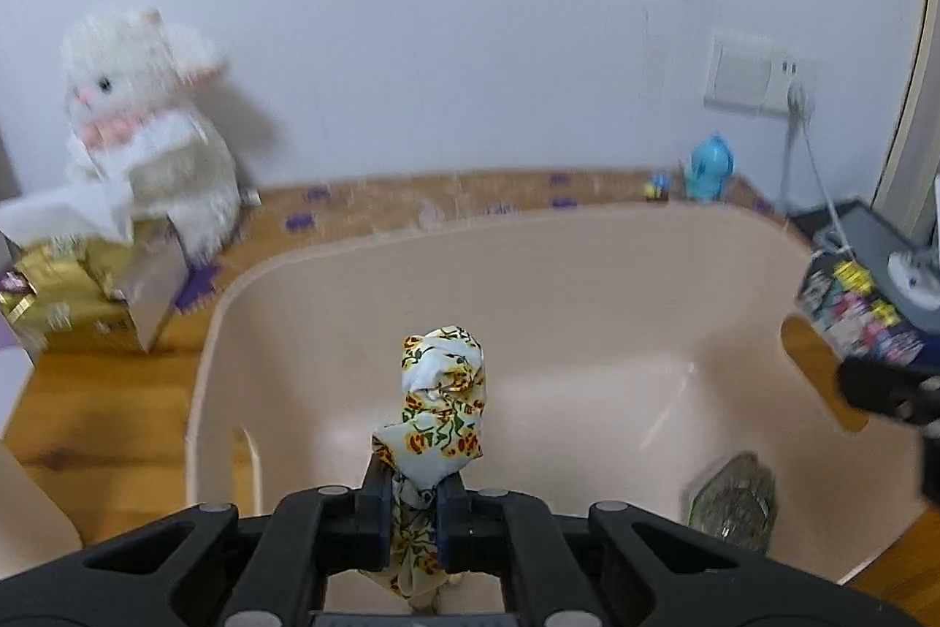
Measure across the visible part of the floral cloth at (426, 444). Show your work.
True size ≈ 7.6 cm
Edge pixels: (390, 588), (457, 326)
Size in the image = √((457 − 390)² + (588 − 326)²) = 270 px
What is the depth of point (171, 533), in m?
0.08
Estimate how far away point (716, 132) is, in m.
0.54
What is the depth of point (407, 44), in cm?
45.4
